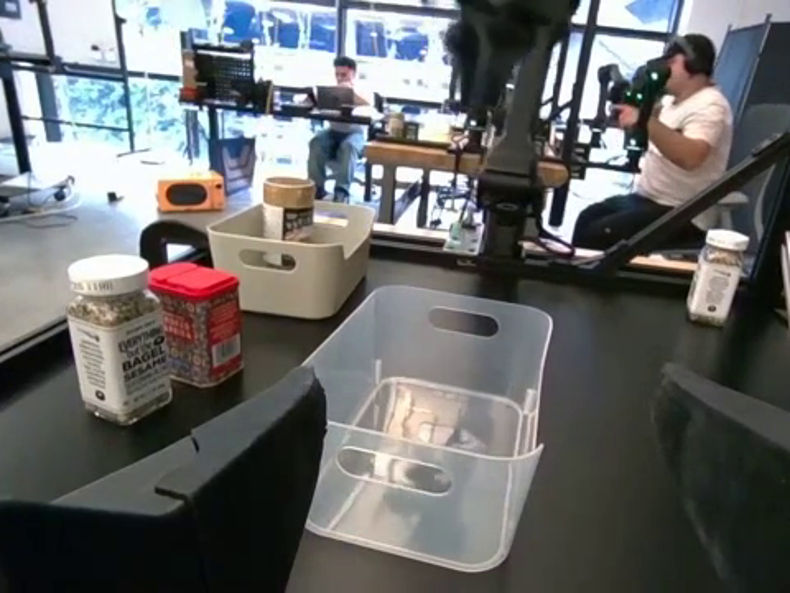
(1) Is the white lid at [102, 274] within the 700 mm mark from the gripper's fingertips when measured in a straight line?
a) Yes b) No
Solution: a
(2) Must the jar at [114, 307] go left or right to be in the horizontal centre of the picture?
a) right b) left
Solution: a
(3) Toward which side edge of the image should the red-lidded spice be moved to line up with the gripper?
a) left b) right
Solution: b
